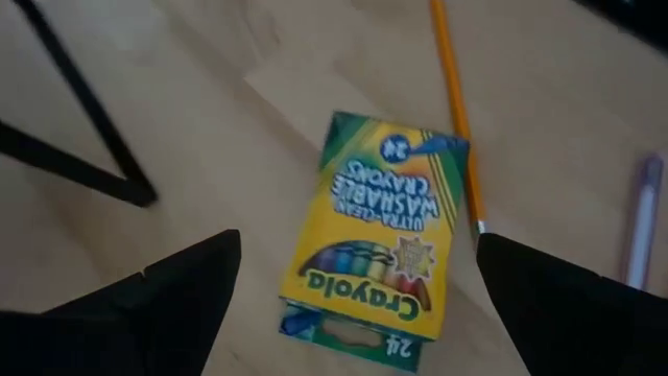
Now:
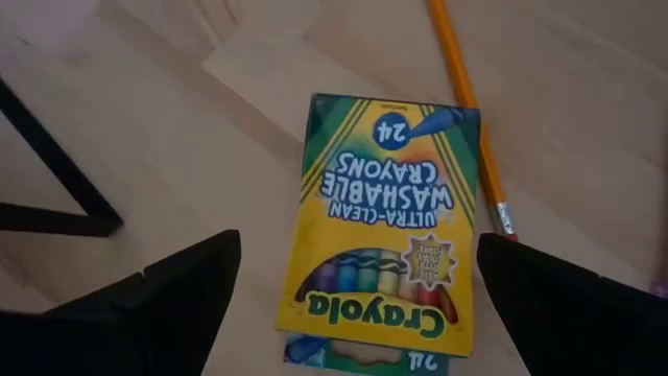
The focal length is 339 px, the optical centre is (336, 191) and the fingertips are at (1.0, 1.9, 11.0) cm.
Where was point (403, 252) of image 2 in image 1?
[392, 248]
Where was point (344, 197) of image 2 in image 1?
[350, 197]
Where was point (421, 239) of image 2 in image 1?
[408, 239]
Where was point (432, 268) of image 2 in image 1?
[415, 264]
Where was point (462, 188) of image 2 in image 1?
[448, 202]
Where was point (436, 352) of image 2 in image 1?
[410, 333]
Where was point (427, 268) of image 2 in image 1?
[410, 264]
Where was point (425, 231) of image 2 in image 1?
[413, 233]
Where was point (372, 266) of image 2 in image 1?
[364, 256]
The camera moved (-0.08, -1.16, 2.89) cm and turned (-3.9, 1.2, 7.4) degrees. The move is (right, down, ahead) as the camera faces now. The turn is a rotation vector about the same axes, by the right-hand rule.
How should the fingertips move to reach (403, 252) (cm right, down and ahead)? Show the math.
Same point in image 1: (392, 248)
Lens distortion: small
Without the rotation = (392, 248) rotated by (3.9, -1.2, -7.4) degrees = (390, 217)
Disparity in y = 217 − 252 = -35 px
Pixels from centre = 217 − 191 = 26 px
Depth = (focal length × move down − pixels from centre × move ahead) ÷ disparity = (339 × (-1.16) − 26 × 2.89) ÷ (-35) = (-393.24 − 75.14) ÷ (-35) = -468.38 ÷ (-35) = 13.4 cm
Right of the camera = (x − centre x) × depth ÷ focal length = (403 − 336) × 13.4 ÷ 339 = 2.6 cm
Down from the camera = (y − centre y) × depth ÷ focal length = (252 − 191) × 13.4 ÷ 339 = 2.4 cm
From the fingertips = (right, down, depth) − fingertips = (2.6, 2.4, 13.4) − (1.0, 1.9, 11.0) = (1.6, 0.5, 2.4) cm
Between the fingers? no
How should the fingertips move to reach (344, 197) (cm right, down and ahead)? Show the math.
Same point in image 1: (350, 197)
Lens distortion: small
Without the rotation = (350, 197) rotated by (3.9, -1.2, -7.4) degrees = (342, 173)
Disparity in y = 173 − 197 = -24 px
Pixels from centre = 173 − 191 = -18 px
Depth = (focal length × move down − pixels from centre × move ahead) ÷ disparity = (339 × (-1.16) − (-18) × 2.89) ÷ (-24) = (-393.24 − (-52.02)) ÷ (-24) = -341.22 ÷ (-24) = 14.2 cm
Right of the camera = (x − centre x) × depth ÷ focal length = (344 − 336) × 14.2 ÷ 339 = 0.3 cm
Down from the camera = (y − centre y) × depth ÷ focal length = (197 − 191) × 14.2 ÷ 339 = 0.3 cm
From the fingertips = (right, down, depth) − fingertips = (0.3, 0.3, 14.2) − (1.0, 1.9, 11.0) = (-0.7, -1.6, 3.2) cm
Between the fingers? no
